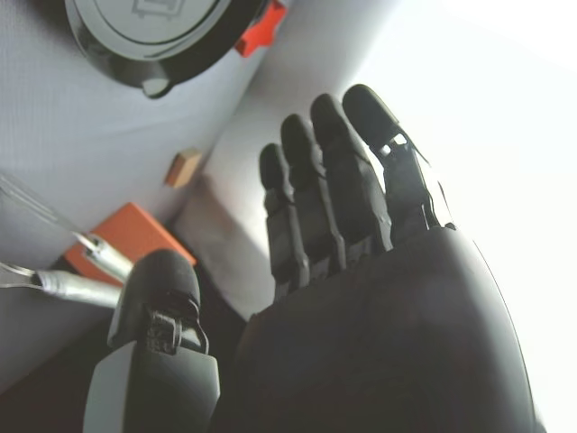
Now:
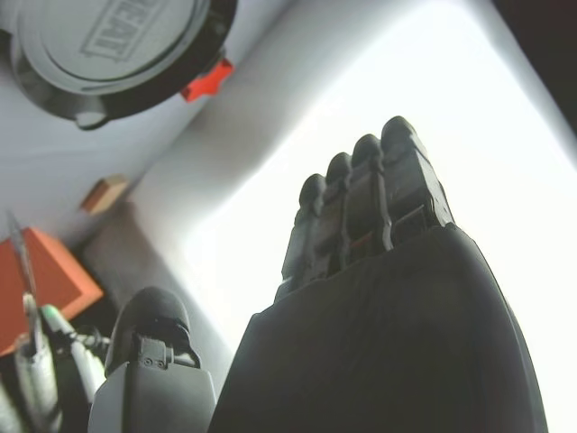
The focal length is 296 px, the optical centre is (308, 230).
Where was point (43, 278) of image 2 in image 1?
[143, 248]
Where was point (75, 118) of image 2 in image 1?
[142, 86]
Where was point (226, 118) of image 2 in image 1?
[285, 70]
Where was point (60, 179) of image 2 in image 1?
[142, 156]
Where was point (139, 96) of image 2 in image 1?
[197, 55]
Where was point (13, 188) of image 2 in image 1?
[104, 167]
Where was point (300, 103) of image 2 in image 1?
[363, 34]
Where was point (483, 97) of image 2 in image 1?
out of view
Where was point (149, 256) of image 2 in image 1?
[229, 224]
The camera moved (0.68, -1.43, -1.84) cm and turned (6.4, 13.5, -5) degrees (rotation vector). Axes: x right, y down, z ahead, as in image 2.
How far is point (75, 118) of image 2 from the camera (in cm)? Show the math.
Match in image 1: (142, 86)
Lens distortion: small
Corrected for the turn = (142, 86) rotated by (-6.4, -13.5, 5) degrees = (62, 86)
Disparity in y = 86 - 118 = -32 px
Pixels from centre = 86 - 230 = -144 px
Depth = (focal length * move down - pixels from centre * move ahead) / disparity = (296 * (-1.43) - (-144) * (-1.84)) / (-32) = (-423.28 - 264.96) / (-32) = -688.24 / (-32) = 21.5 cm
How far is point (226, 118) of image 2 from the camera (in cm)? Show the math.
Match in image 1: (285, 70)
Lens distortion: small
Corrected for the turn = (285, 70) rotated by (-6.4, -13.5, 5) degrees = (228, 101)
Disparity in y = 101 - 118 = -17 px
Pixels from centre = 101 - 230 = -129 px
Depth = (focal length * move down - pixels from centre * move ahead) / disparity = (296 * (-1.43) - (-129) * (-1.84)) / (-17) = (-423.28 - 237.36) / (-17) = -660.64 / (-17) = 38.9 cm
